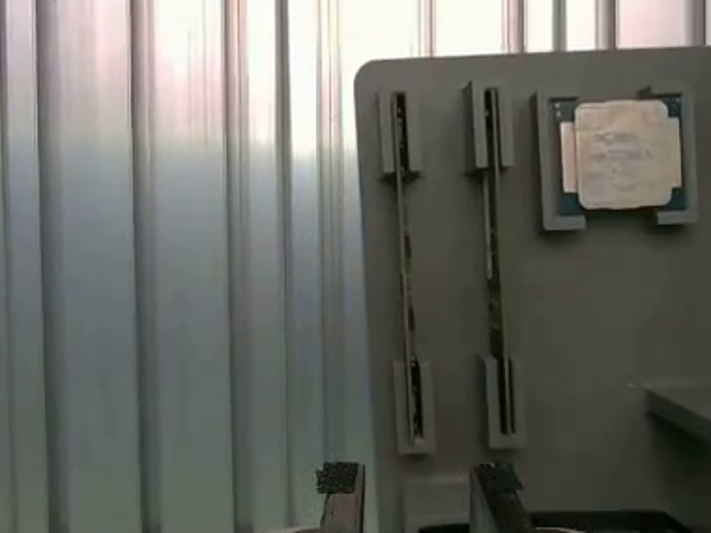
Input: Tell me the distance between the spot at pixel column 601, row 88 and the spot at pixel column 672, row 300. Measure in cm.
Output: ~9.4 centimetres.
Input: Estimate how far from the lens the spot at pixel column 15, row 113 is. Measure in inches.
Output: ~12.5 inches.
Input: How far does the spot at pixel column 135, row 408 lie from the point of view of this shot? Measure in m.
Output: ~0.318 metres.
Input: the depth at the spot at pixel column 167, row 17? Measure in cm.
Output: ~31.6 centimetres.
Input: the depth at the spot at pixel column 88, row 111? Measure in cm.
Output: ~31.6 centimetres.
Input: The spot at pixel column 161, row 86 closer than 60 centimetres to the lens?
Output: Yes.
